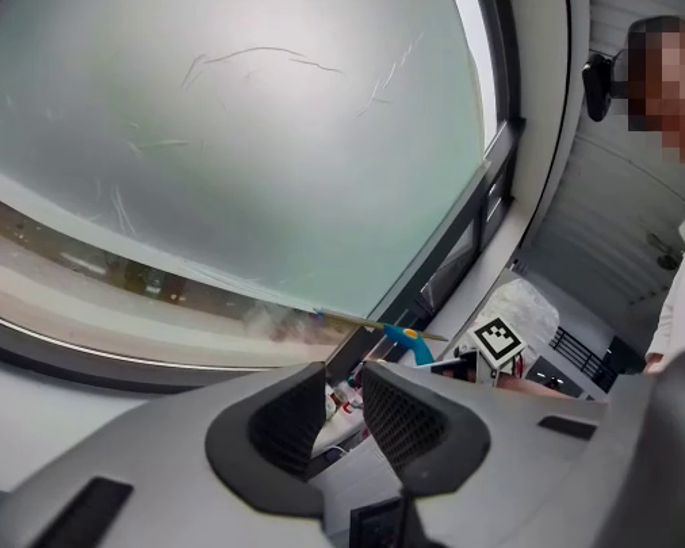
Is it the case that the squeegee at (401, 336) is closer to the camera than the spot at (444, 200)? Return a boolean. true
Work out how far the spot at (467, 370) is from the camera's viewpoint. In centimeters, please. 24.4
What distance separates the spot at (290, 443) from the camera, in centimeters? 7.9
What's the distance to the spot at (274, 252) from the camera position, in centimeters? 53.2
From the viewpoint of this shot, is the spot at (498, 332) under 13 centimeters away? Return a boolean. false
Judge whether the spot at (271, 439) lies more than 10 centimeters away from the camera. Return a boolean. false
